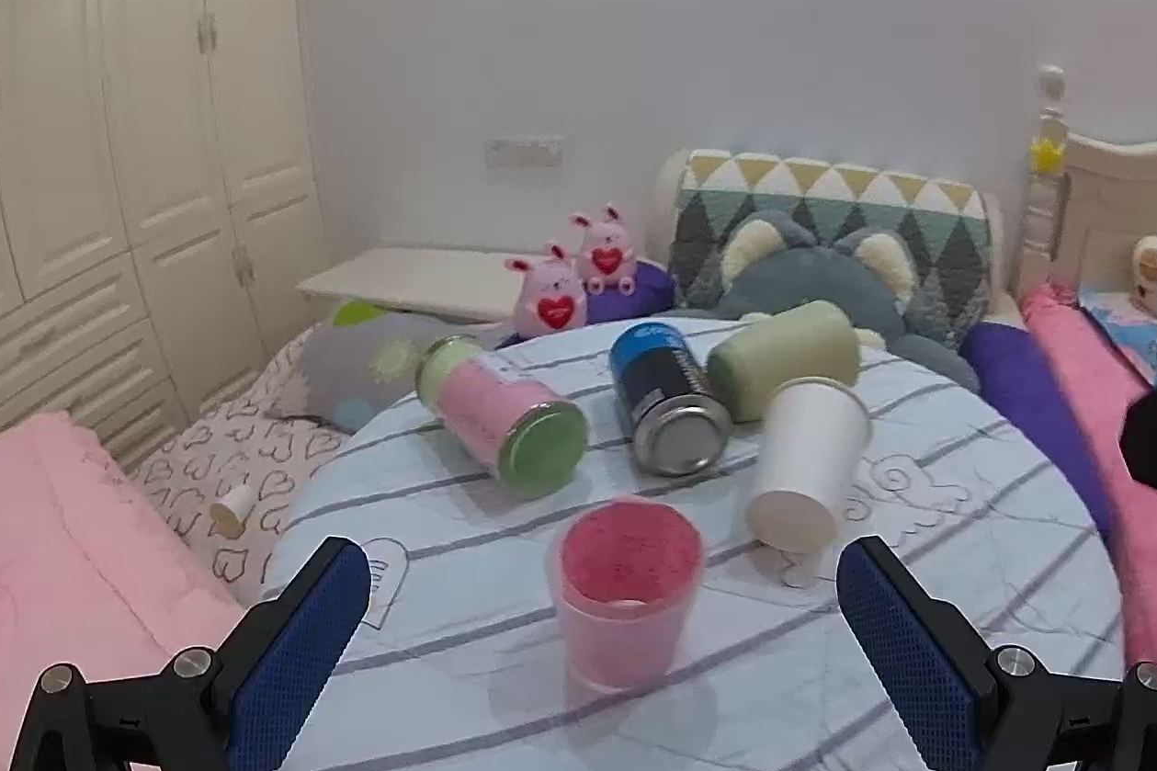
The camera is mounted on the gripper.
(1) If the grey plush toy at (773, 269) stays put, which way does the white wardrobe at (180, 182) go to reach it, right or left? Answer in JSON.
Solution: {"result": "right"}
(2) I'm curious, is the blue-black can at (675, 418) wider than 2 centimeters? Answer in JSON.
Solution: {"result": true}
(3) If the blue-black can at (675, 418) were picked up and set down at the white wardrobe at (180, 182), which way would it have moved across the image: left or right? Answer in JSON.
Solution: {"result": "left"}
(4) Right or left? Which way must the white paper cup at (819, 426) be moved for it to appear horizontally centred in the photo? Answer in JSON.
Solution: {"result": "left"}
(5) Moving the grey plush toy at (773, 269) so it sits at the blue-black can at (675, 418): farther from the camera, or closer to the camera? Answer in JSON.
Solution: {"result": "closer"}
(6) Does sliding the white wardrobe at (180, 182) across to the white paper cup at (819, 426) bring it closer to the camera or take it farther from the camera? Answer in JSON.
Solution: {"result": "closer"}
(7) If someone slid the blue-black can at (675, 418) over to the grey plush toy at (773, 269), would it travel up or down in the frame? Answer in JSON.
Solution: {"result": "up"}
